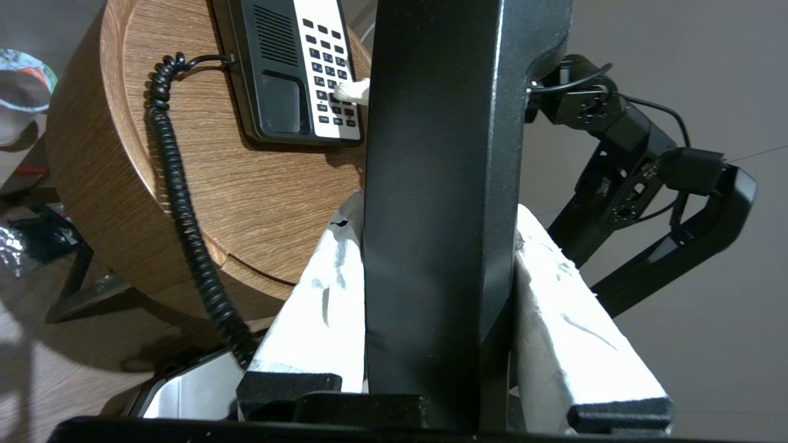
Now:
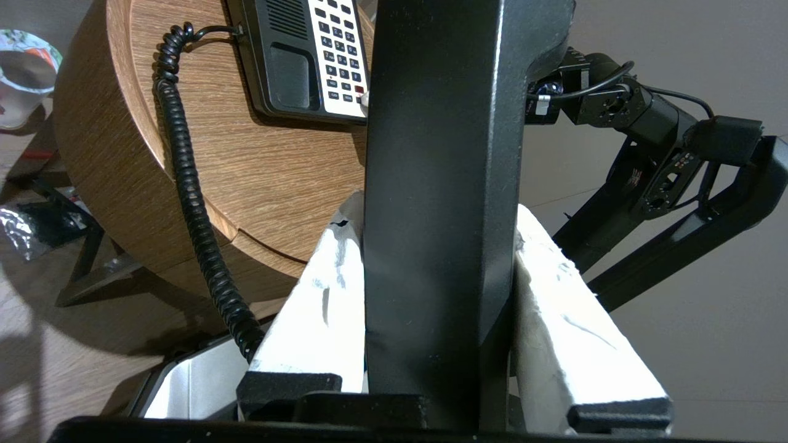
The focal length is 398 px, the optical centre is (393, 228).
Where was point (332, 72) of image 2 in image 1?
[323, 97]
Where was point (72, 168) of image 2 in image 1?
[64, 192]
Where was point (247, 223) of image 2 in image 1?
[236, 247]
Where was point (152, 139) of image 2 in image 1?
[143, 169]
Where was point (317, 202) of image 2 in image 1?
[307, 224]
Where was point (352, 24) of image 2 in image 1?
[342, 49]
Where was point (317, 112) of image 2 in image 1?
[307, 137]
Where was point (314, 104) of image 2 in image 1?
[305, 129]
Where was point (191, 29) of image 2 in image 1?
[182, 59]
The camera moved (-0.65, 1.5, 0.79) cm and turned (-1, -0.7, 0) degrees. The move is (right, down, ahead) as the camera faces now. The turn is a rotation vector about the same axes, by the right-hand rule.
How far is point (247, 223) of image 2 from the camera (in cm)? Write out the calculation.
Same point in image 1: (236, 247)
Lens distortion: small
With the camera's turn undone = (236, 247) rotated by (1, 0.7, 0) degrees = (242, 240)
Disparity in y = 240 - 223 = 17 px
Pixels from centre = 240 - 228 = 12 px
Depth = (focal length × move down - pixels from centre × move ahead) / disparity = (398 × 1.5 - 12 × 0.79) / 17 = (597 - 9.48) / 17 = 587.52 / 17 = 34.6 cm
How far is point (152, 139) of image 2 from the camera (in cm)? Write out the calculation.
Same point in image 1: (143, 169)
Lens distortion: small
With the camera's turn undone = (143, 169) rotated by (1, 0.7, 0) degrees = (149, 162)
Disparity in y = 162 - 139 = 23 px
Pixels from centre = 162 - 228 = -66 px
Depth = (focal length × move down - pixels from centre × move ahead) / disparity = (398 × 1.5 - (-66) × 0.79) / 23 = (597 - (-52.14)) / 23 = 649.14 / 23 = 28.2 cm
